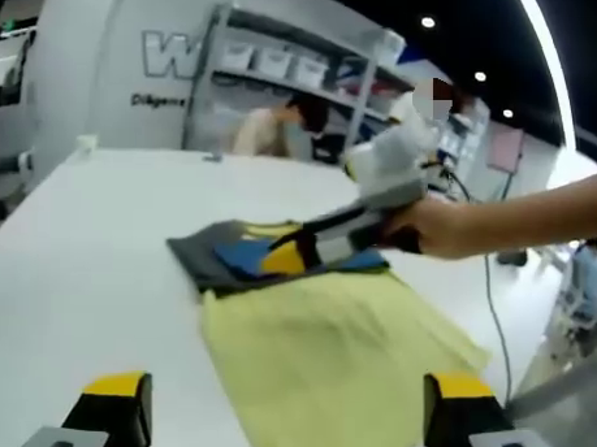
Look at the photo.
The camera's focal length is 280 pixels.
Query: What's the difference between how far the spot at pixel (65, 276) is and how far the spot at pixel (324, 442) is from the camera in inches? Number only.
Result: 3.8
Query: Depth comparison between the spot at pixel (190, 330) and the spot at pixel (377, 282): which is farther?
Result: spot at pixel (377, 282)
Query: Looking at this photo, what's the depth of the spot at pixel (178, 307) in inches? Number only.
Result: 12.4
Query: How far from the camera would you say the spot at pixel (195, 442) is in inches? Number only.
Result: 6.2
Query: depth from camera for the spot at pixel (210, 264)
Answer in inches. Number only.
Result: 16.5
